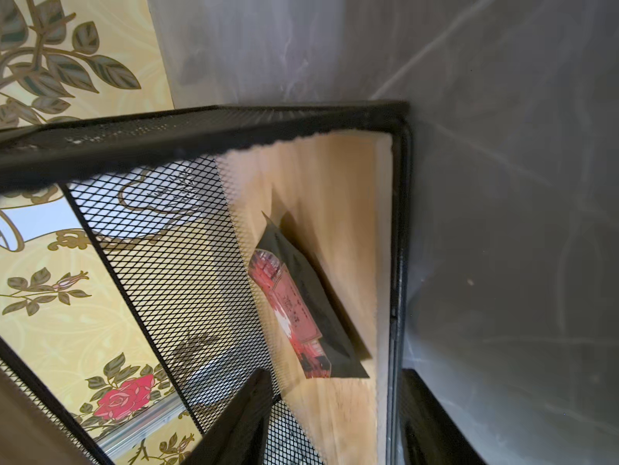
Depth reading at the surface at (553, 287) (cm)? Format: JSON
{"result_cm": 5.6}
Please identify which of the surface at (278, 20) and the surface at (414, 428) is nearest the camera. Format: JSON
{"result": "surface at (414, 428)"}
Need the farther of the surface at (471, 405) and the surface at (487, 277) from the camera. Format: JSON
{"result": "surface at (471, 405)"}
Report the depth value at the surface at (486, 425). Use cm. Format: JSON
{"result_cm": 8.6}
